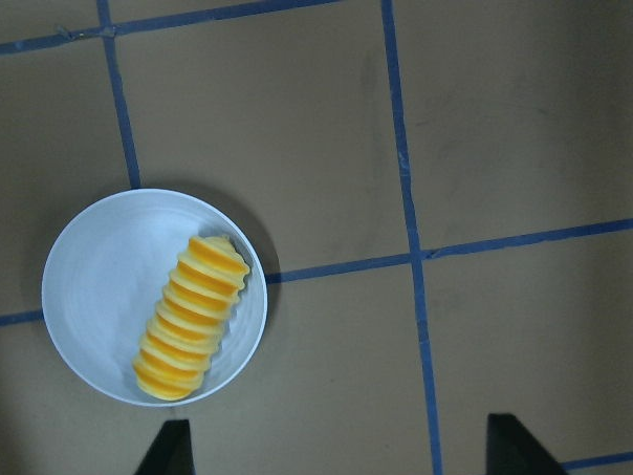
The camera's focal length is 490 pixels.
Input: Gripper needs to go left or right to reach the plate seen at (110,261)? Answer in a sentence.
Output: Aligning the TCP with the plate seen at (110,261) requires a shift to the left.
Input: wrist camera: gripper needs up or down to point at the plate seen at (110,261)? Answer in a sentence.
Output: For pointing at the plate seen at (110,261), the required shift in the wrist image is up.
Input: From the tips of the fingers, how far forward along the approach axis is the plate seen at (110,261) in m? Answer in a sentence.
Output: The remaining forward travel before the fingers are even with the plate seen at (110,261) is 0.305 metres.
